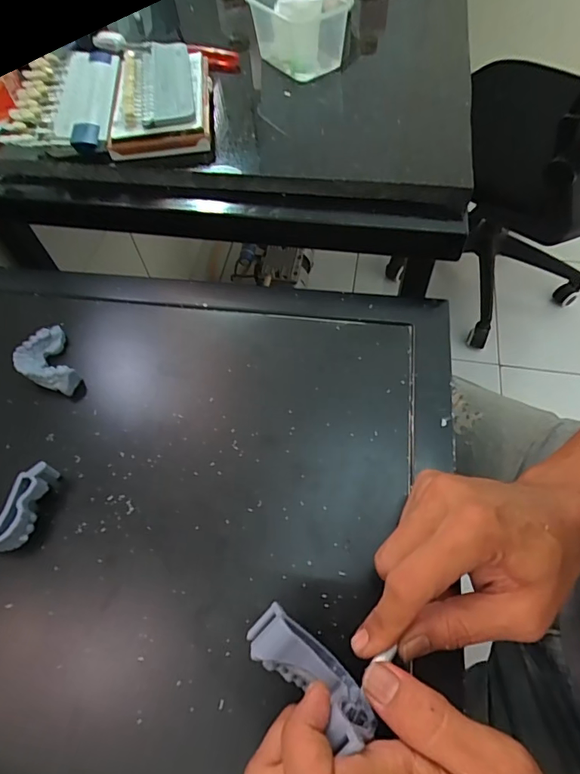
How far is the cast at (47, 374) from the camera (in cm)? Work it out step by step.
Edge pixels: (43, 327), (68, 397)
Real size: about 6.3 cm
Size in the image = sqrt((68 - 43)^2 + (397 - 327)^2) = 74 px
Focal length: about 450 px
Depth = focal length * real size / size in the image = 450 * 6.3 / 74 = 38.3 cm
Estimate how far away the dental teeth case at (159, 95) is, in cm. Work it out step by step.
Edge pixels: (156, 43), (156, 158)
Real size: about 11.7 cm
Size in the image = 158 - 43 = 115 px
Depth = focal length * real size / size in the image = 450 * 11.7 / 115 = 45.8 cm
